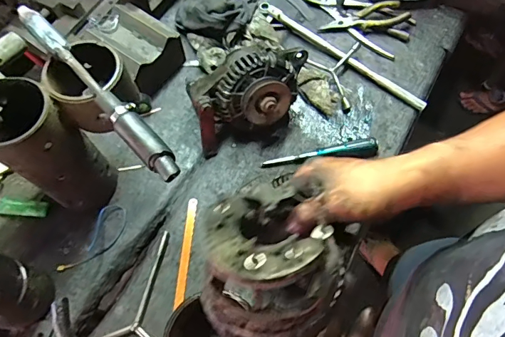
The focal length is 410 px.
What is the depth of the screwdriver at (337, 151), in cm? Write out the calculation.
Edges: (263, 161), (378, 149)
True size parallel to the image plane ≈ 19.6 cm
Apparent size = √((378 − 263)² + (161 − 149)²) = 116 px
Depth = focal length × true size ÷ apparent size = 410 × 19.6 ÷ 116 = 69.3 cm
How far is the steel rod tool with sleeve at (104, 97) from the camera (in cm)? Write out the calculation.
Edges: (18, 6), (176, 177)
True size parallel to the image plane ≈ 25.8 cm
Apparent size = √((176 − 18)² + (177 − 6)²) = 233 px
Depth = focal length × true size ÷ apparent size = 410 × 25.8 ÷ 233 = 45.4 cm
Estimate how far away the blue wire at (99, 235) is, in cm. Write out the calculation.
Edges: (116, 204), (60, 272)
True size parallel to the image plane ≈ 12.9 cm
Apparent size = √((116 − 60)² + (272 − 204)²) = 88 px
Depth = focal length × true size ÷ apparent size = 410 × 12.9 ÷ 88 = 60.1 cm
